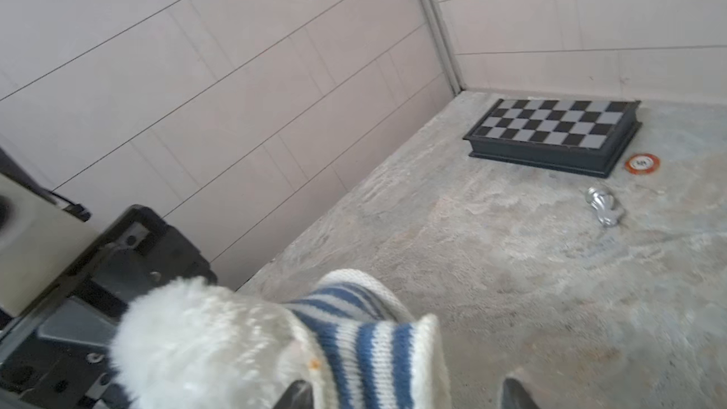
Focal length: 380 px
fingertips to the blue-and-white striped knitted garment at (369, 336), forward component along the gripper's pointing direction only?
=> The blue-and-white striped knitted garment at (369, 336): 5.1 cm.
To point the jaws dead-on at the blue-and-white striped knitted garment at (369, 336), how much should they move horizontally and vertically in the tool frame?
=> The gripper should go 0.9 cm left and 3.3 cm down.
